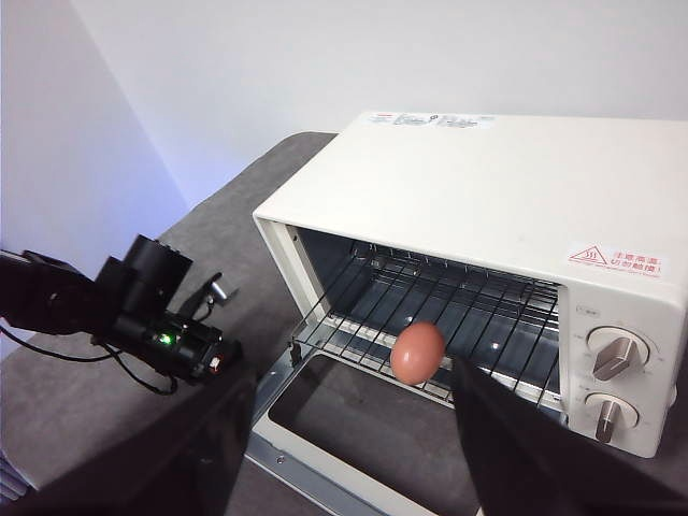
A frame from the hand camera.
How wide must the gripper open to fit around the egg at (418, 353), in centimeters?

4.5 cm

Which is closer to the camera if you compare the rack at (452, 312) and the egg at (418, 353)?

the egg

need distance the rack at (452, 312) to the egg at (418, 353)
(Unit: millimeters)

119 mm

